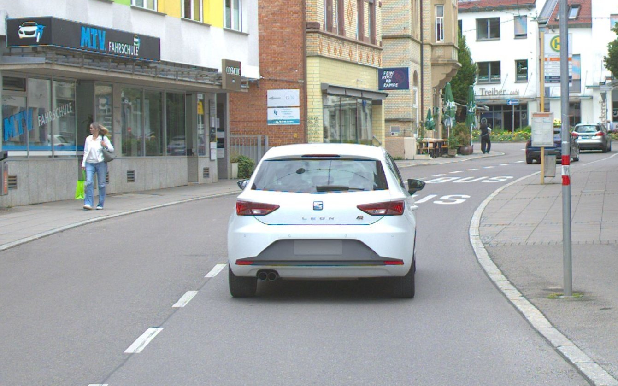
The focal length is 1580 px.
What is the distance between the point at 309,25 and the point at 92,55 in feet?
77.5

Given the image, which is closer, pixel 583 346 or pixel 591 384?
pixel 591 384

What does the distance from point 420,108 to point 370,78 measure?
10729mm

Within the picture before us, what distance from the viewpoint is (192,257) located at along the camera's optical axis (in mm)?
19904

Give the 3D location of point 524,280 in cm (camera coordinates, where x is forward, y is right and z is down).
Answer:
(1616, 221, 90)

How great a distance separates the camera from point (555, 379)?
10.00 m

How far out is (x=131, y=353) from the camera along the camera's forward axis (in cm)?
1127

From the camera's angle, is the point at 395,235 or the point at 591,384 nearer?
the point at 591,384

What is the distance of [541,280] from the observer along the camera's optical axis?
16.1 metres

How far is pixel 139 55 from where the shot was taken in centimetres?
3565

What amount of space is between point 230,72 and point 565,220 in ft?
57.8

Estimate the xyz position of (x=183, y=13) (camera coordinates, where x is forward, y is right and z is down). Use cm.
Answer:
(4150, -329, -468)

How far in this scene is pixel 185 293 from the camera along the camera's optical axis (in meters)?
15.5

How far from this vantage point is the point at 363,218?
13673 mm

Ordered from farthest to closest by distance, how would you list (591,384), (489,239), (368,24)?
(368,24) > (489,239) > (591,384)

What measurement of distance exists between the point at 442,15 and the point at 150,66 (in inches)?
1622

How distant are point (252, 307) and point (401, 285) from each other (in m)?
1.35

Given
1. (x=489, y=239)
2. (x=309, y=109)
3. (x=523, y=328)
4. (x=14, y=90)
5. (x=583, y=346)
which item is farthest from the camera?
(x=309, y=109)

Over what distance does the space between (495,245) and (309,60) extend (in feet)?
117

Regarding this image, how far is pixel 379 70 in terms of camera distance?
6259cm

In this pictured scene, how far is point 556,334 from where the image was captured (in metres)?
12.2

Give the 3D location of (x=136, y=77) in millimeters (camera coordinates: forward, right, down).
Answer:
(35866, -3909, -2613)

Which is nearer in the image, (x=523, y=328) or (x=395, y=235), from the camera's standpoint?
(x=523, y=328)
